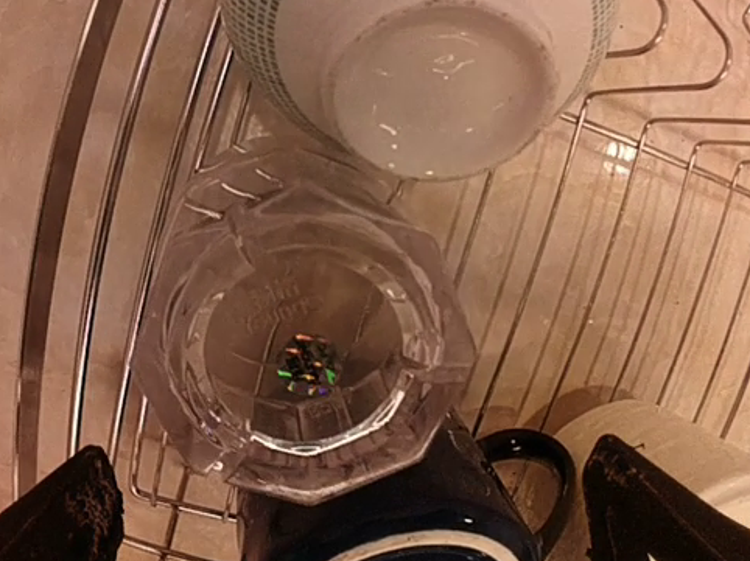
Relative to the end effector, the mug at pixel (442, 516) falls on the right.
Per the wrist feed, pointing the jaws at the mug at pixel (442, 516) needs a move down.
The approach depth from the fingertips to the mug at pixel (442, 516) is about 7 millimetres.
